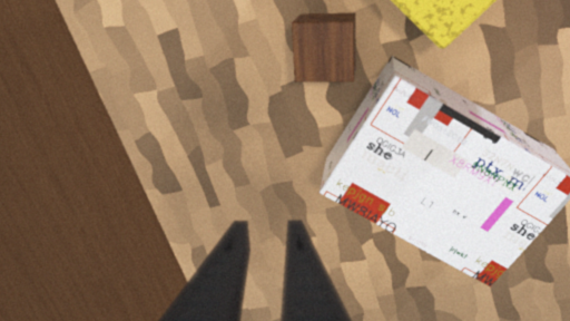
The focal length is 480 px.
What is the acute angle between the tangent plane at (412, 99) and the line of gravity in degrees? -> about 90°
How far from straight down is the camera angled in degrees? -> about 28°
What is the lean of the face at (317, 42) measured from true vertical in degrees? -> about 90°
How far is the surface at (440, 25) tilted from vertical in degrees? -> about 90°
